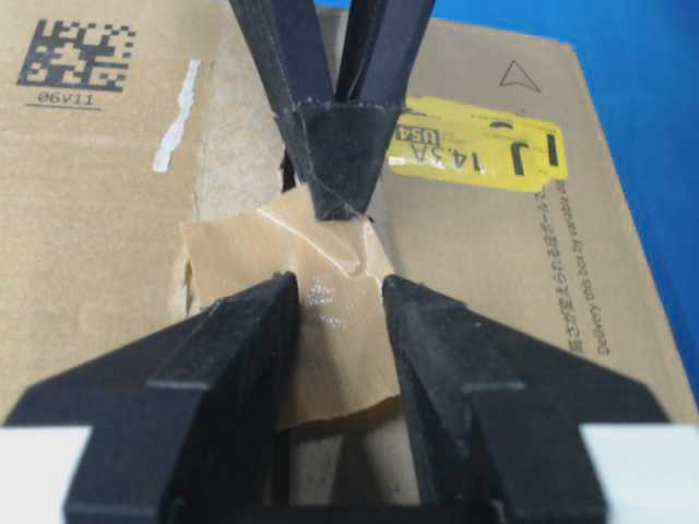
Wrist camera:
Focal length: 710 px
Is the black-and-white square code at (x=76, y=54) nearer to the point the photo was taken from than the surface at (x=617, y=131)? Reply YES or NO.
YES

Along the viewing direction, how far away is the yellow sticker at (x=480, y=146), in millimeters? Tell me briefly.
In this image, the depth of the yellow sticker at (x=480, y=146) is roughly 216mm.

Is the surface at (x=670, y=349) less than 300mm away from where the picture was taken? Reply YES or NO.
YES

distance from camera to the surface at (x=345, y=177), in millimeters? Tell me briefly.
The surface at (x=345, y=177) has a depth from the camera of 153mm.

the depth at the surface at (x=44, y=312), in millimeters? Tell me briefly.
The surface at (x=44, y=312) has a depth from the camera of 167mm.

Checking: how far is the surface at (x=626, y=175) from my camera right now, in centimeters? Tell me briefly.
The surface at (x=626, y=175) sits 37.8cm from the camera.

